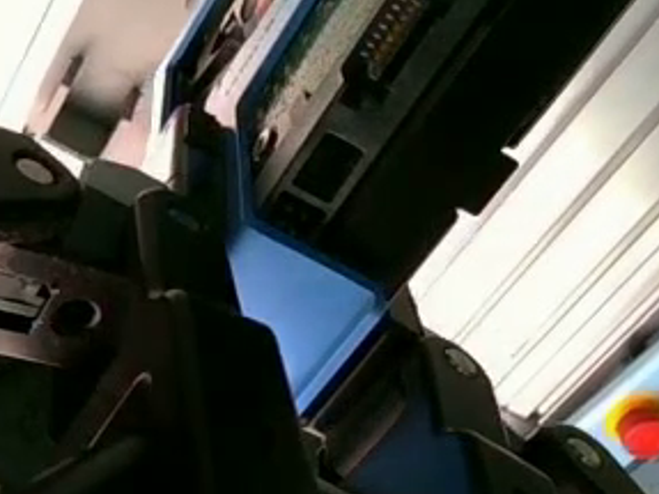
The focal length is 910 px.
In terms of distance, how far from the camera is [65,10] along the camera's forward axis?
0.438 m

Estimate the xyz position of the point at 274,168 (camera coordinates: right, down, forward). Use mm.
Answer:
(-9, -12, 138)

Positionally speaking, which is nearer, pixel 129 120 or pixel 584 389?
pixel 129 120

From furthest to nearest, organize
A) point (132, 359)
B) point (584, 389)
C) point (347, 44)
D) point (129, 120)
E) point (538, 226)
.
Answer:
1. point (584, 389)
2. point (538, 226)
3. point (129, 120)
4. point (347, 44)
5. point (132, 359)

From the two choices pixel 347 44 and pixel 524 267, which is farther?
pixel 524 267

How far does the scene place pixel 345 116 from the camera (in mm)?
132

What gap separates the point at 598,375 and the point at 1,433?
3.913 feet

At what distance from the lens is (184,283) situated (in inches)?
4.13

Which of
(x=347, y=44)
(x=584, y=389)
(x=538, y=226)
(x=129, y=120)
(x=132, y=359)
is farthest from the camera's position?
(x=584, y=389)

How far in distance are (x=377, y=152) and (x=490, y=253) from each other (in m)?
0.410

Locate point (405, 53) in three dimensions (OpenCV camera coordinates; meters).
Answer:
(0.010, -0.026, 0.128)

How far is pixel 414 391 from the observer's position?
0.126 meters

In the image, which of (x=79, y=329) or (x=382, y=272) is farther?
(x=382, y=272)

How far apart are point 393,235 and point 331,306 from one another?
1.4cm

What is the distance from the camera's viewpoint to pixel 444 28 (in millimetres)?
125

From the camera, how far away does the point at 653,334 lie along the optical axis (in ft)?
1.870

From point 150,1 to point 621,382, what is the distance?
338mm

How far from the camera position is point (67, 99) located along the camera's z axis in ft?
1.484

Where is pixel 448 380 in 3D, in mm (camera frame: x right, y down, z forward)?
(16, 18, 127)

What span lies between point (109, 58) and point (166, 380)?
1.262 feet

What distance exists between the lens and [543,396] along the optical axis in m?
0.586

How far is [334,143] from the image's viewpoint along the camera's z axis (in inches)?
5.23

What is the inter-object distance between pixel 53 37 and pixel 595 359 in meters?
0.367
